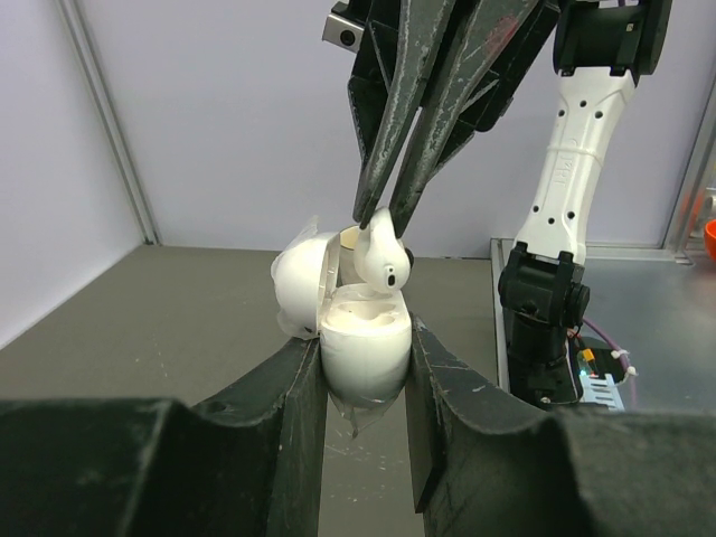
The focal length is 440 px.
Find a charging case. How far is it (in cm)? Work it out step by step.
Pixel: (361, 324)
Opposite edges: (293, 246), (401, 387)
Size in pixels = √((401 − 293)² + (387 − 246)²) = 178 px
Actual size ≈ 4.7 cm
Depth = focal length × actual size ÷ size in pixels = 440 × 4.7 ÷ 178 = 11.6 cm
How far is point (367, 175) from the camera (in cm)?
12.0
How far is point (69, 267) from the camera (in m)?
0.783
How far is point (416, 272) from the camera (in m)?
0.745
